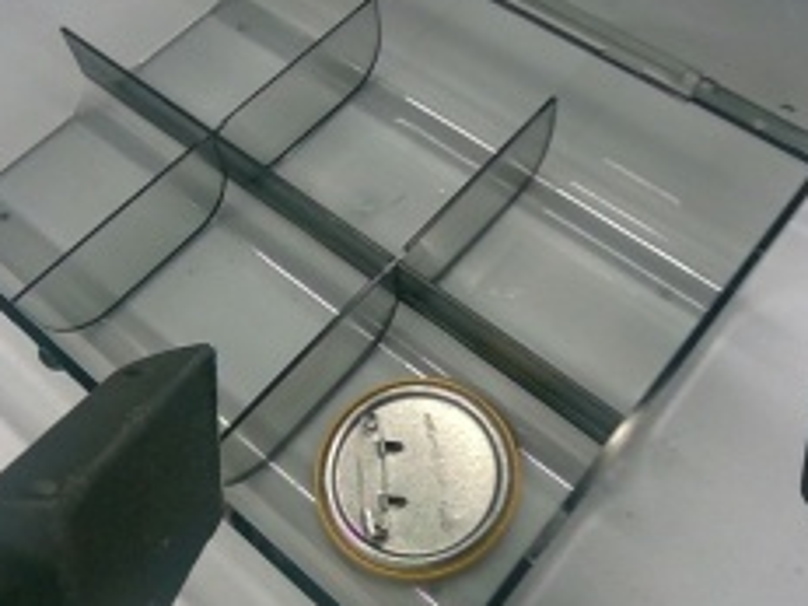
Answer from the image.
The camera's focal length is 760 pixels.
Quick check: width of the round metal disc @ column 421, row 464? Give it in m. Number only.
0.042
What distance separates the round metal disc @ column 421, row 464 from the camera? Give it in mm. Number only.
163
